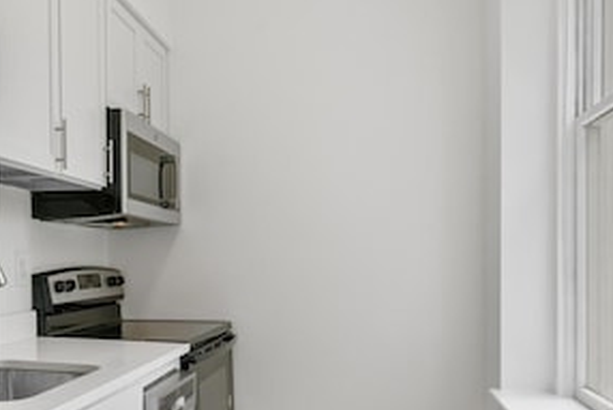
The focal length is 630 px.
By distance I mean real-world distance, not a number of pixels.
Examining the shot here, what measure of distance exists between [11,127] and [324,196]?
166 cm

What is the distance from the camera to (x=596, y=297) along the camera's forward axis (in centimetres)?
221

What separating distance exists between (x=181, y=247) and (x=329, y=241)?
704 millimetres

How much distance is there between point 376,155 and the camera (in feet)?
9.70

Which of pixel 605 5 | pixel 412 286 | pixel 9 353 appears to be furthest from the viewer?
pixel 412 286

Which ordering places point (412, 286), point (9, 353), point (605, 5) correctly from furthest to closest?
point (412, 286) → point (605, 5) → point (9, 353)

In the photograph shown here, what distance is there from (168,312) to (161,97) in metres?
1.03

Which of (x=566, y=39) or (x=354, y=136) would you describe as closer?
(x=566, y=39)

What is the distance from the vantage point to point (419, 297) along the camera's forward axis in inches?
115

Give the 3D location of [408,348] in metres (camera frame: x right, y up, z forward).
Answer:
(0.43, -0.64, 2.89)

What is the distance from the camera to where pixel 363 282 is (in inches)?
115

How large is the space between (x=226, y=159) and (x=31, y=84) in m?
1.41

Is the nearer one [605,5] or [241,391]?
[605,5]

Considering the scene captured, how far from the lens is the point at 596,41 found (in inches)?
89.5

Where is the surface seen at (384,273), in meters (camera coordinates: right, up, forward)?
(0.33, -0.31, 2.93)

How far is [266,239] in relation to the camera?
2.97 metres

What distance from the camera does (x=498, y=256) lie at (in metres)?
2.51

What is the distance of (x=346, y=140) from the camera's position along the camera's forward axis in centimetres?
298

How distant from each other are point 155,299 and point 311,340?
30.4 inches

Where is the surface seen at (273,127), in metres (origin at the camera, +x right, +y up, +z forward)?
(-0.18, 0.36, 3.01)

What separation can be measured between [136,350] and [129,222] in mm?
915

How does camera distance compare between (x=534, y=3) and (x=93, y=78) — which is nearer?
(x=93, y=78)

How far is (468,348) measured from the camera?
288cm
